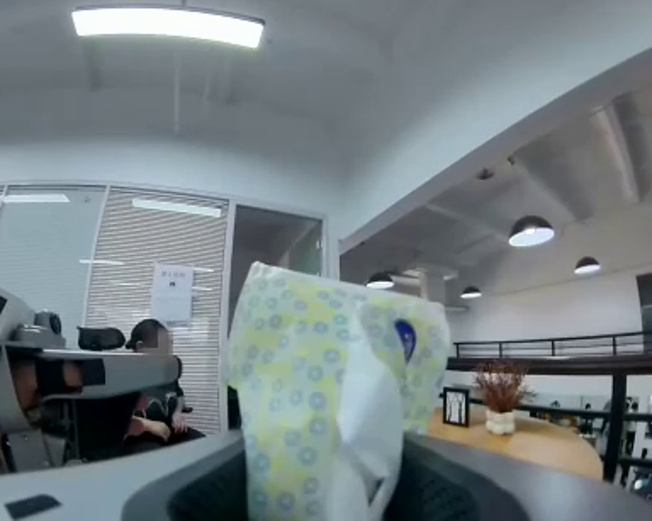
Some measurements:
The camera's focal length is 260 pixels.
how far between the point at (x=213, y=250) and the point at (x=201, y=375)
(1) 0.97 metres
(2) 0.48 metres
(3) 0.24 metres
1
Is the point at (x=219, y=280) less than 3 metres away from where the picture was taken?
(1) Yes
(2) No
1
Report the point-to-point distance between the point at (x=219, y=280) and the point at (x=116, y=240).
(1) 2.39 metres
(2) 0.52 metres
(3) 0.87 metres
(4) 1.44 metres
3
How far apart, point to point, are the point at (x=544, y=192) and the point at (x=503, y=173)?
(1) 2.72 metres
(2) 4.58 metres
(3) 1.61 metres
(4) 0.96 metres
4
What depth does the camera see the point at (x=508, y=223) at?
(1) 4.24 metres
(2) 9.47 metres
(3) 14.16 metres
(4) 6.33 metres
1
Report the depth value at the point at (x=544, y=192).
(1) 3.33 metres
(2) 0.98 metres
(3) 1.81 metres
1
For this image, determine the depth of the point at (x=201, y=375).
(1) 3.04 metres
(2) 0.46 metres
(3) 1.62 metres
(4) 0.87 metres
3
